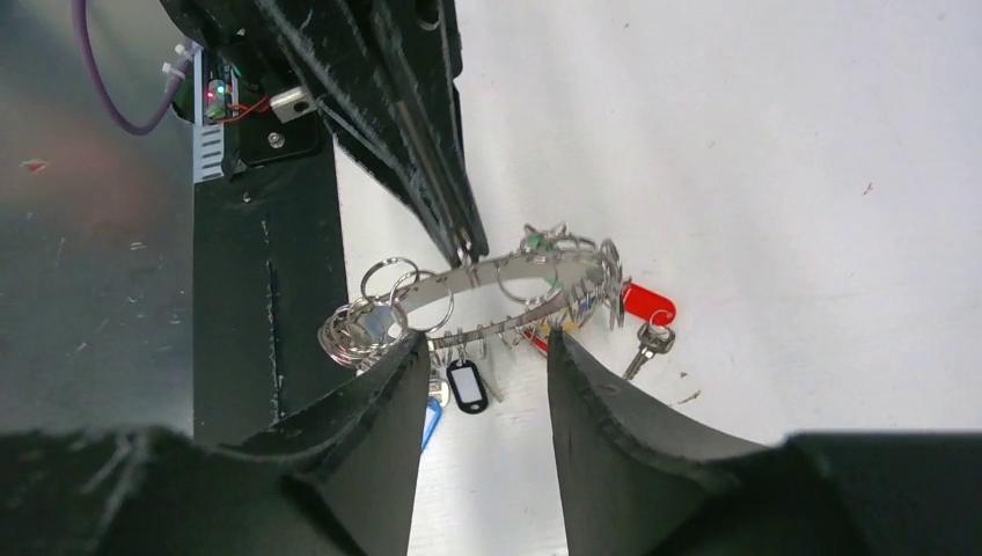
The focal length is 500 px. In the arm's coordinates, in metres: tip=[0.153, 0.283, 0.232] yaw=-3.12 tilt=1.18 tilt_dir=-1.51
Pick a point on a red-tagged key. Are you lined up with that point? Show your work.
Red-tagged key: pixel (645, 304)
Going straight down, the gripper lands at: (519, 395)
Error right in the picture ≈ 0.092 m
Error up in the picture ≈ 0.064 m
Picture right, in the arm's axes = (cos(yaw), sin(yaw)) = (cos(-3.12), sin(-3.12)) = (-1.000, -0.022)
Picture up, in the arm's axes = (-sin(yaw), cos(yaw)) = (0.022, -1.000)
Move = error right × picture right + error up × picture up = 0.092 × (-1.000, -0.022) + 0.064 × (0.022, -1.000) = (-0.091, -0.066) m
Target = tip + move = (0.153, 0.283) + (-0.091, -0.066) = (0.062, 0.217) m
Distance to move = √((-0.091)² + (-0.066)²) = 0.112 m
Lined up (within 0.02 m)? 0.112 ≥ 0.02, so no
